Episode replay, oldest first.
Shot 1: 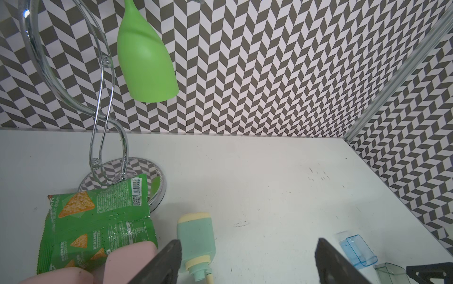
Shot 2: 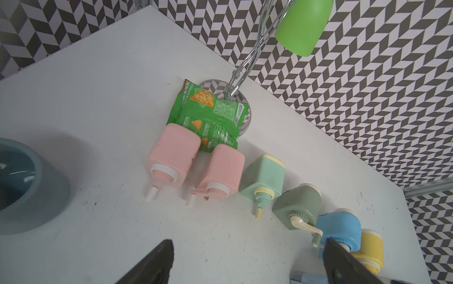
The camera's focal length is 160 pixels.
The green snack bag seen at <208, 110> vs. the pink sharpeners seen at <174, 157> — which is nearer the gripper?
The pink sharpeners

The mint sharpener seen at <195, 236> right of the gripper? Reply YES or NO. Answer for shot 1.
NO

